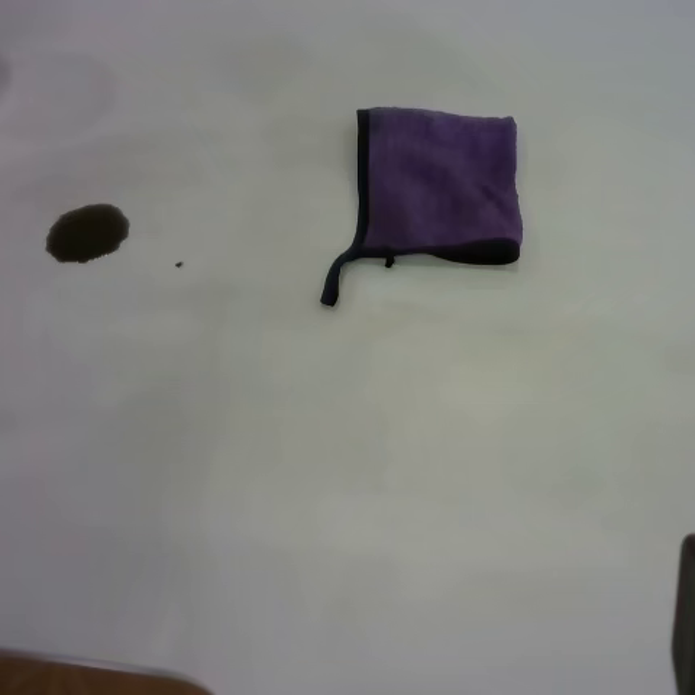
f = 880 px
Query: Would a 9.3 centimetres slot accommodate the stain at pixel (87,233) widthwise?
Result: yep
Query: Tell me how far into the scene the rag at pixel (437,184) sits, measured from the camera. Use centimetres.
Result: About 59.4 centimetres.
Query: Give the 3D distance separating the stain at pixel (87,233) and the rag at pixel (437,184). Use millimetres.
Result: Approximately 230 millimetres.
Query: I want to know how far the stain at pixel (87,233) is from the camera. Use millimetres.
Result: Somewhere near 574 millimetres.
